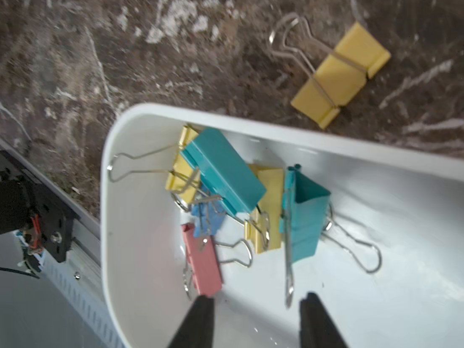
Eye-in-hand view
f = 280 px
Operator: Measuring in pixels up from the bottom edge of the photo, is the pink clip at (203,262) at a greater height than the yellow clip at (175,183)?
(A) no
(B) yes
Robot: (A)
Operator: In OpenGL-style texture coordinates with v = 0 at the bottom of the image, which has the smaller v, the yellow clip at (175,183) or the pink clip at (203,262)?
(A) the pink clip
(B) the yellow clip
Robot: (A)
